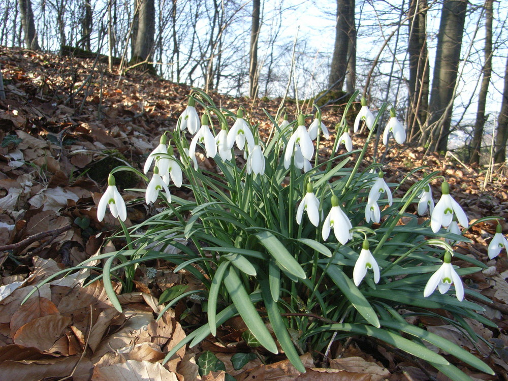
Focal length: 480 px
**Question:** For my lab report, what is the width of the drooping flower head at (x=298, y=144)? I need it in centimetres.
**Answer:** 1.8 cm

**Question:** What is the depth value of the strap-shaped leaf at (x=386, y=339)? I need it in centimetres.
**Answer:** 32.0 cm

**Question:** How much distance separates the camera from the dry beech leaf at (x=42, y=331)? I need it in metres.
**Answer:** 0.332 m

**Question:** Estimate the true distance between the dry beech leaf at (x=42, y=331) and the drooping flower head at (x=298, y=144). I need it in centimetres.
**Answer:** 22.0 cm

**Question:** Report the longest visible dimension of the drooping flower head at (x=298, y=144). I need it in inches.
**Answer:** 1.5 in

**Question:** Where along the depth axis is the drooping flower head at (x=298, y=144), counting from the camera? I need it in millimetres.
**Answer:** 349 mm

